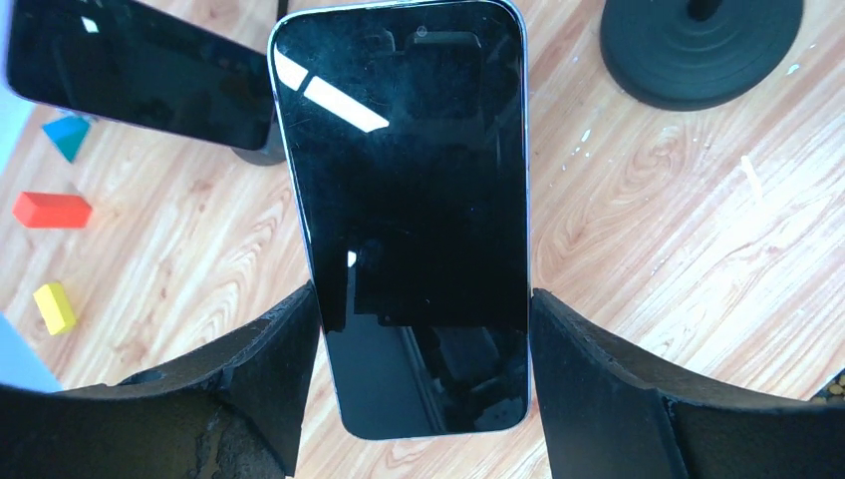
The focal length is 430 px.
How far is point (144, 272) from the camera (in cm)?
42.8
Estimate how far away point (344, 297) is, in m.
0.139
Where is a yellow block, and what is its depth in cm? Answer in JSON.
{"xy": [55, 307], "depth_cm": 44.9}
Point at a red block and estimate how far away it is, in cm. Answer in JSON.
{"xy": [52, 210], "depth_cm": 41.3}
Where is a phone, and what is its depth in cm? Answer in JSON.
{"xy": [409, 200], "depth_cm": 12.9}
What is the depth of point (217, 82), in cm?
28.9
